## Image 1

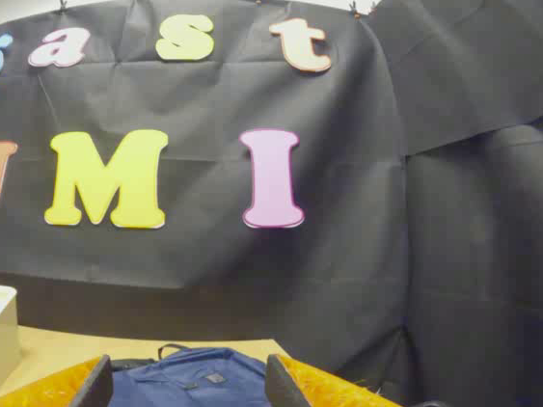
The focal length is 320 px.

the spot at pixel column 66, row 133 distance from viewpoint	30.8 inches
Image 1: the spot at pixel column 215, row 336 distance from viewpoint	30.8 inches
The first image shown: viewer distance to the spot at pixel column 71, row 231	28.7 inches
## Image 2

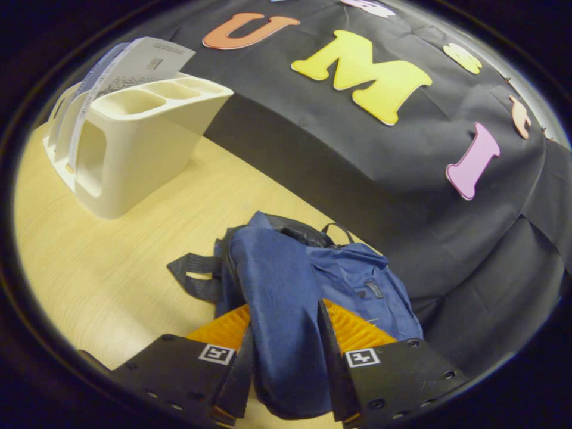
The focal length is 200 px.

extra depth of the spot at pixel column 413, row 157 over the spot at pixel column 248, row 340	14.3 inches
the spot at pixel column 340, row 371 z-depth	2.1 inches
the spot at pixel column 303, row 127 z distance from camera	19.2 inches
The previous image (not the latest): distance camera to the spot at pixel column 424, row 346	28.0 inches
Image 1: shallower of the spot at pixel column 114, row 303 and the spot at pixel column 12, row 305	The spot at pixel column 12, row 305
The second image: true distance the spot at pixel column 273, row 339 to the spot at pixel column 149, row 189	10.9 inches
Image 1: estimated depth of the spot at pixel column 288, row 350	31.7 inches
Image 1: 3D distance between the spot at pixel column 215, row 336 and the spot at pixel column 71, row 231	20.3 inches
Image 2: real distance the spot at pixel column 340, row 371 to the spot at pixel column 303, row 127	21.8 inches
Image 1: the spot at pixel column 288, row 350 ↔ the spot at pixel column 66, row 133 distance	38.3 inches
